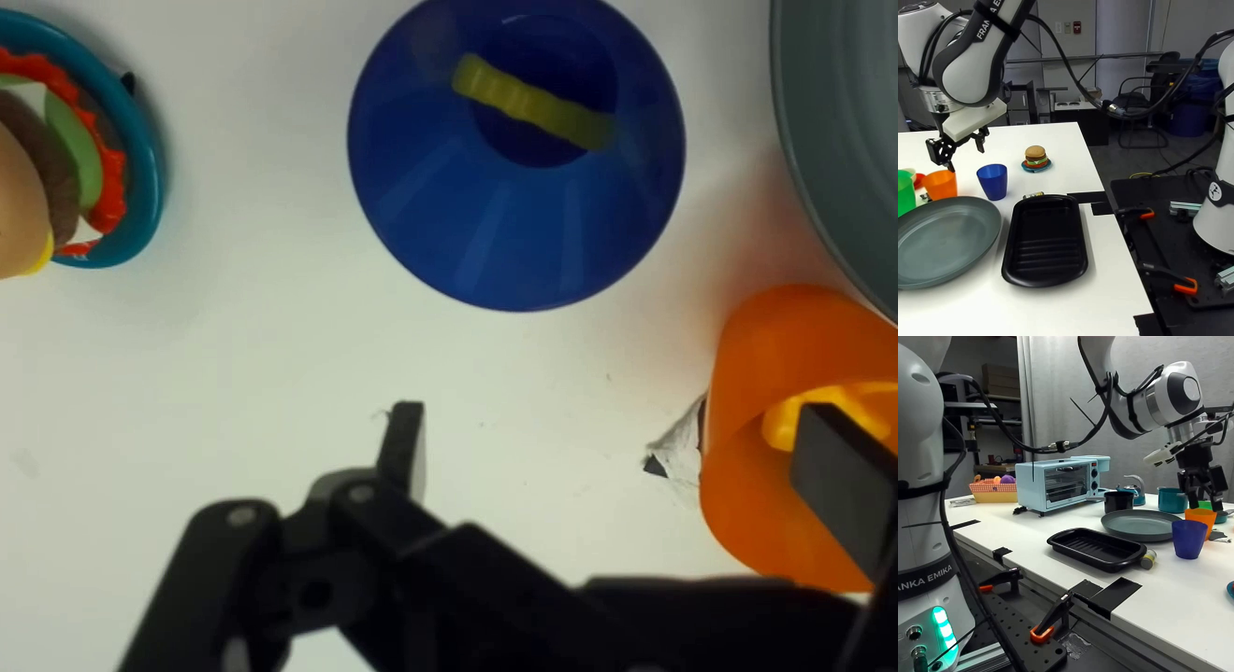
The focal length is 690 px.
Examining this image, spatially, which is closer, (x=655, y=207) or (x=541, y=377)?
(x=655, y=207)

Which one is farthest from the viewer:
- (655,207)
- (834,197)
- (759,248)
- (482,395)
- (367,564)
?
(482,395)

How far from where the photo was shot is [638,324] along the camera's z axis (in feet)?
0.852

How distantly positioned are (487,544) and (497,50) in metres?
0.165

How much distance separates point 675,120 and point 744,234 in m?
0.103

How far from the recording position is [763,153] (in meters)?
0.219

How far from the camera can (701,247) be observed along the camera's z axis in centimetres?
23.8

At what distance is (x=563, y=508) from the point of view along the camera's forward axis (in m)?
0.319

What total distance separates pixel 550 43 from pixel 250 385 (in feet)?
0.652

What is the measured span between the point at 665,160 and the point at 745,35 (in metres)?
0.080

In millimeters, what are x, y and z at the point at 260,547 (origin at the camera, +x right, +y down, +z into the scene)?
(-27, 31, 102)

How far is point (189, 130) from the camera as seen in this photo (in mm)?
257

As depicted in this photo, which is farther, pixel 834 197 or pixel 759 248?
pixel 759 248

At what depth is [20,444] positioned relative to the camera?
1.234 ft

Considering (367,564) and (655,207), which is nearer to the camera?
(367,564)

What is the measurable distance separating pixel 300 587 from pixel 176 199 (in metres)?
0.203

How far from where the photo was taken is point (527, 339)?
0.895ft

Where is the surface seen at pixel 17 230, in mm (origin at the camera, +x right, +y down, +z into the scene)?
(-137, -33, 224)

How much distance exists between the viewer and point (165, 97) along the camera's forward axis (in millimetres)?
252

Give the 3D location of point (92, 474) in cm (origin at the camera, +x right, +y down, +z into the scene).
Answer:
(-19.2, 7.4, 37.7)

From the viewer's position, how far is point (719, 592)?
93 mm

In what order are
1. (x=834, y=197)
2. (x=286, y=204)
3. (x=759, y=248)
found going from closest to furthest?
1. (x=834, y=197)
2. (x=759, y=248)
3. (x=286, y=204)

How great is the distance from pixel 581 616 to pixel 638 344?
19.7 cm
